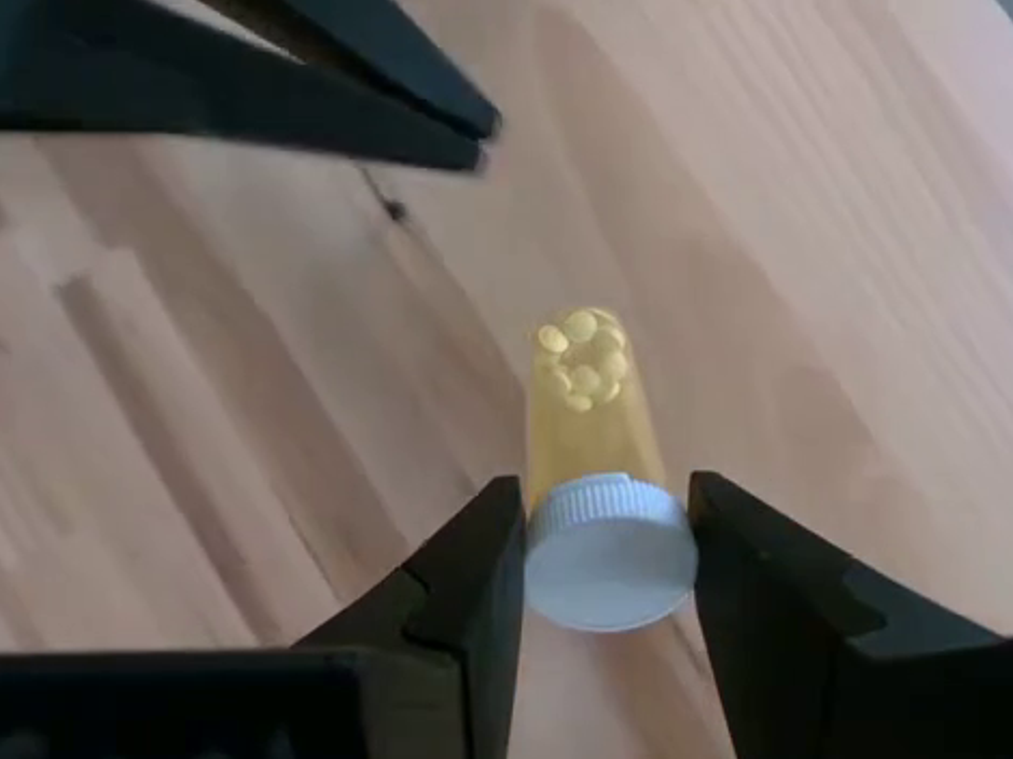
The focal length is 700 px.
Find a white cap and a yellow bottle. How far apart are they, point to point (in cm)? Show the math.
White cap: at (602, 557), depth ≈ 9.5 cm
Yellow bottle: at (593, 438), depth ≈ 11.7 cm
Gap in the image plane ≈ 1.4 cm
Depth gap = 11.7 - 9.5 = 2.2 cm
Total distance = √(gap in the image plane² + depth gap²) = √(1.4² + 2.2²) = 2.6 cm
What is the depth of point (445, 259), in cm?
21.1
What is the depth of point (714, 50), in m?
0.219
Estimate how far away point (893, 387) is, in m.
0.210
